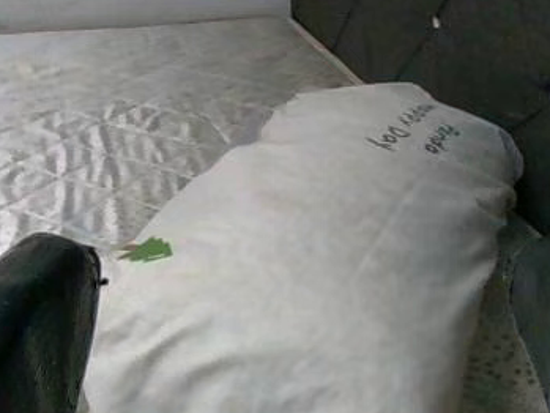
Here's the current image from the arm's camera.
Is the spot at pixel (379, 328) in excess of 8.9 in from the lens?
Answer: Yep
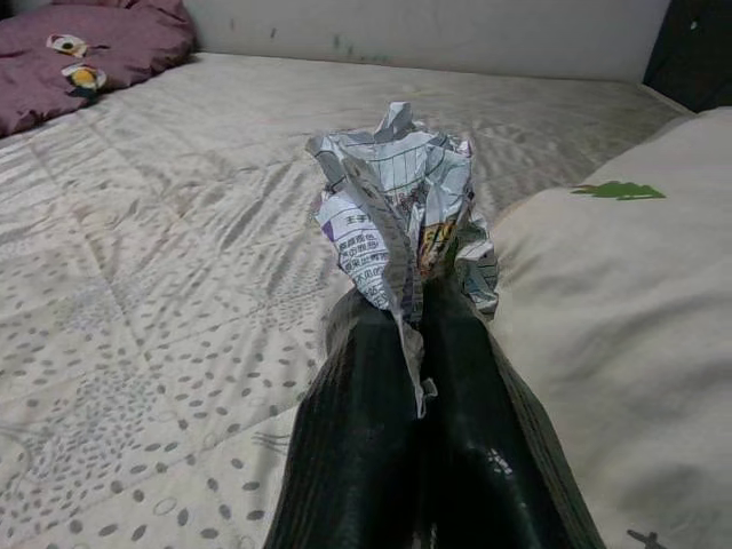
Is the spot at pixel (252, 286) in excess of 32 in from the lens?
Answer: Nope
